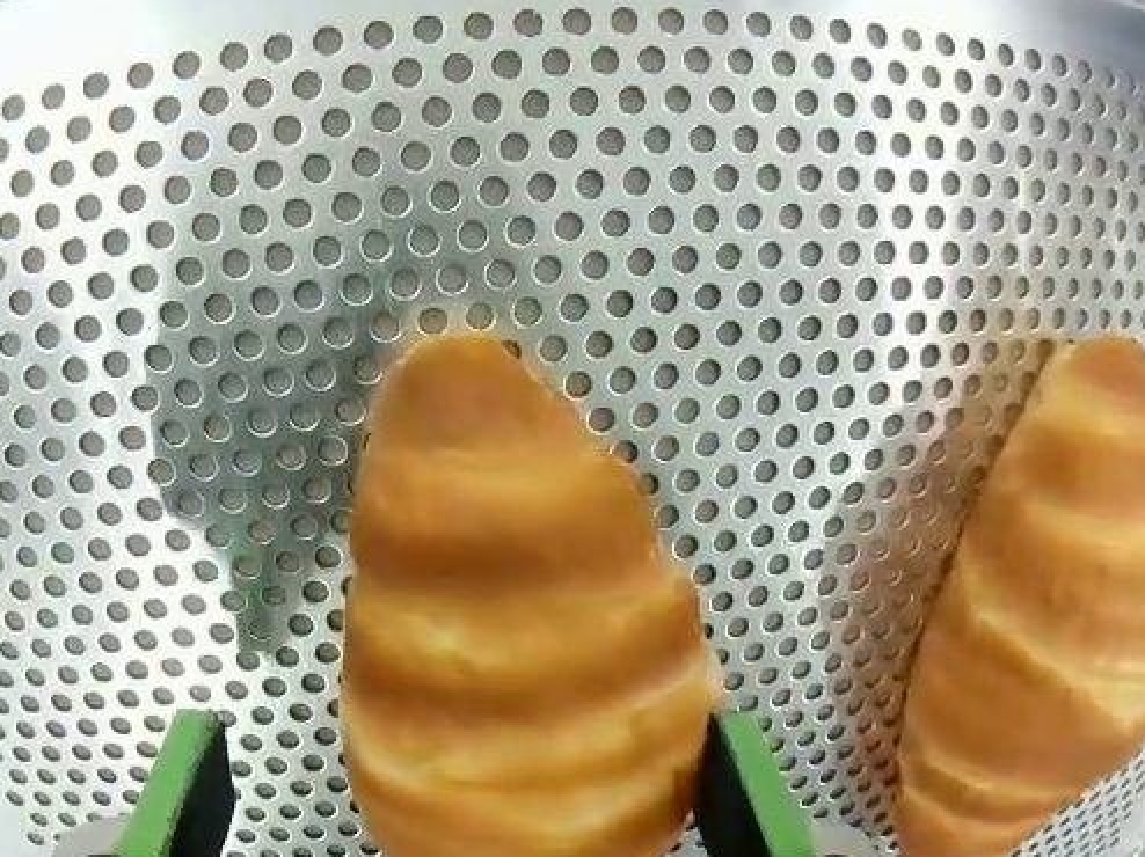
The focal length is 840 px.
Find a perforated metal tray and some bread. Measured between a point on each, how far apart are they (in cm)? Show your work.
Perforated metal tray: at (100, 214), depth: about 12.9 cm
Bread: at (527, 696), depth: about 12.0 cm
Offset in the image plane: about 10.5 cm
Depth offset = 12.9 - 12.0 = 0.9 cm
Distance = sqrt(offset in the image plane^2 + depth offset^2) = sqrt(10.5^2 + 0.9^2) = 10.5 cm
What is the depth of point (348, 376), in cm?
14.3
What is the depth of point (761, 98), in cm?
13.0
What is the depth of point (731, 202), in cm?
13.6
